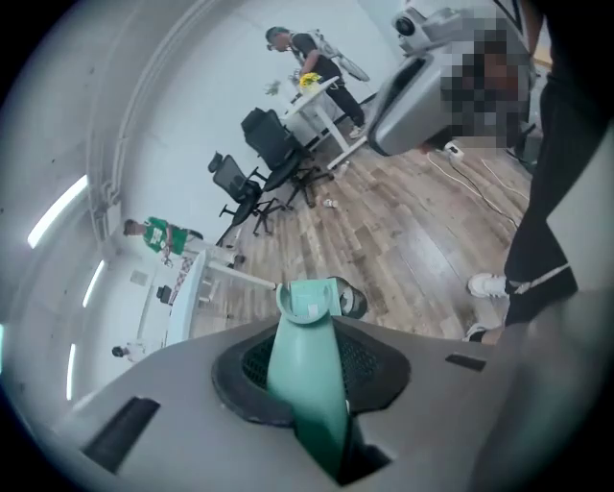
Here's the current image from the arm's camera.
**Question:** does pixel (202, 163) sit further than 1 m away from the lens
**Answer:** Yes

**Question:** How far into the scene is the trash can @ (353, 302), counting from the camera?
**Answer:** About 0.62 m

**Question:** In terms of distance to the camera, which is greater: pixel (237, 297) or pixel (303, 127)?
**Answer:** Pixel (303, 127)

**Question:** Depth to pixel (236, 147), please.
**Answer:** About 2.16 m

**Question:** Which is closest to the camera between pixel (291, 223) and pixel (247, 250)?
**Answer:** Pixel (291, 223)

